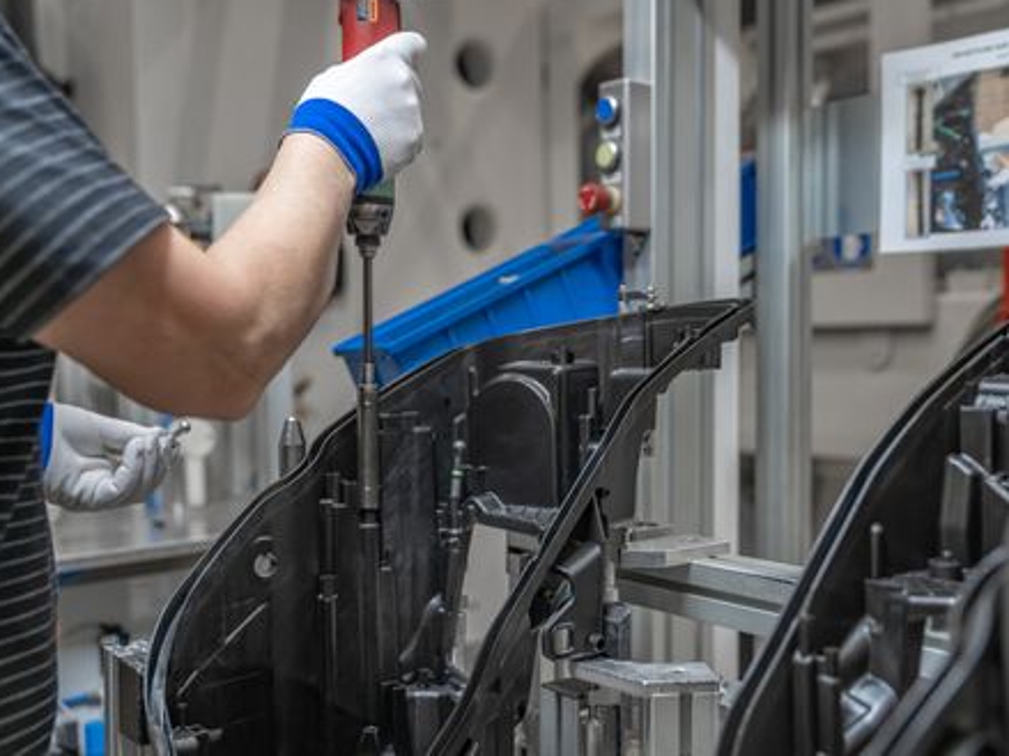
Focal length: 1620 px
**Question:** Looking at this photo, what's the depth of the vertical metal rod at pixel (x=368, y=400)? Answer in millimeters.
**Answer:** The depth is 1380 mm.

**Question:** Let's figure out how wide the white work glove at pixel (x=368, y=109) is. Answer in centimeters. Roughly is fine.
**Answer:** It's about 9 cm across.

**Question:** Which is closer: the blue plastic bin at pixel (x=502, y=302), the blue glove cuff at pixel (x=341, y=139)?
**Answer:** The blue glove cuff, it seems.

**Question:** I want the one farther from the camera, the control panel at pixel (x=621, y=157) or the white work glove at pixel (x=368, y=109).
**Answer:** The control panel lies farther out.

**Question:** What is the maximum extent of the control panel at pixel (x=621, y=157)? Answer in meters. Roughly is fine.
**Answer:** About 0.16 m.

